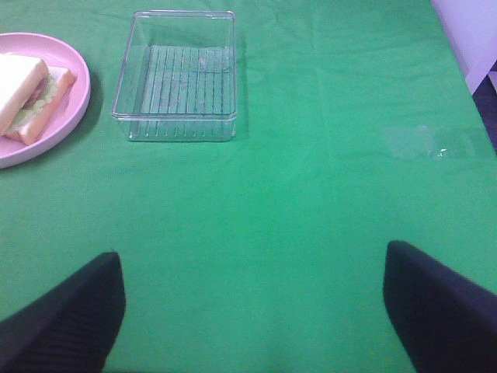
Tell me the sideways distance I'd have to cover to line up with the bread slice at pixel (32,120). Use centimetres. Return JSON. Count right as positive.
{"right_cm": -23}
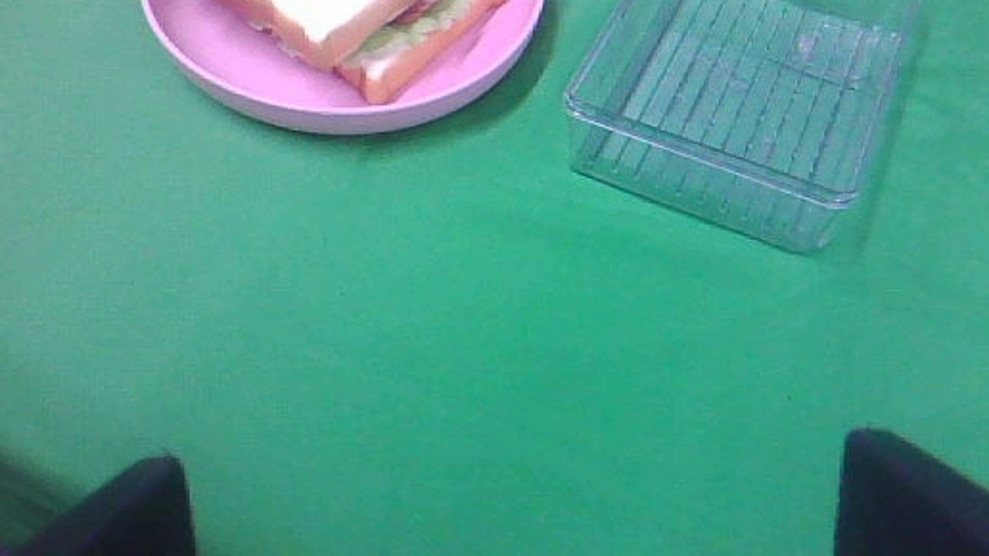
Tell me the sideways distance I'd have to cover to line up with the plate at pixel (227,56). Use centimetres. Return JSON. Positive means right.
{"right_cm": -13}
